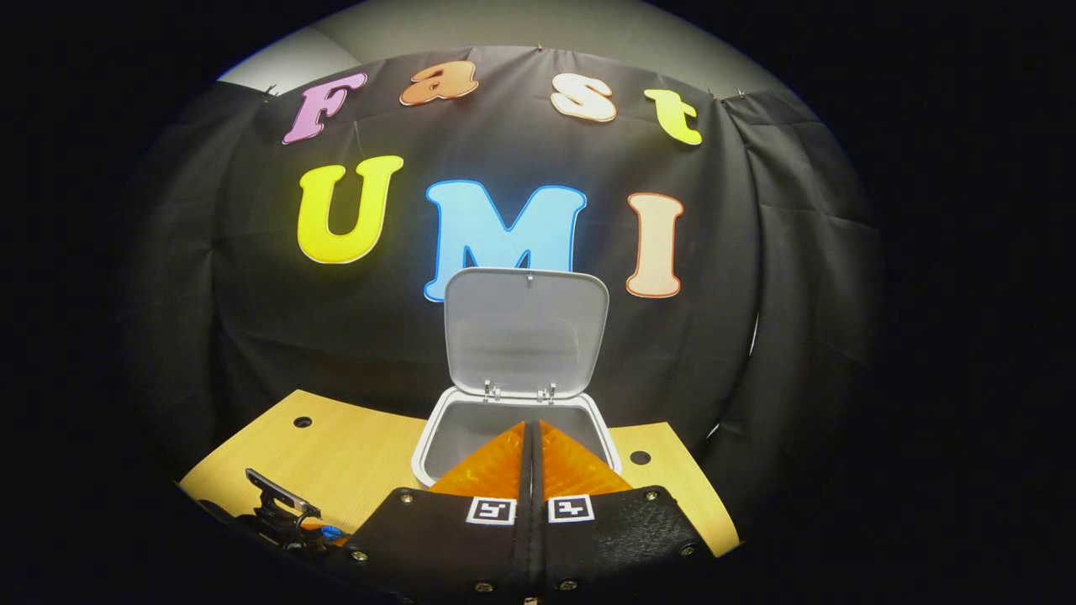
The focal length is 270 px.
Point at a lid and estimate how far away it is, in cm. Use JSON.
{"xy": [524, 313], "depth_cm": 31.8}
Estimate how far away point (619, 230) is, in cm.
56.9
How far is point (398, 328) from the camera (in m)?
0.552
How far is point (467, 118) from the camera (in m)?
0.462
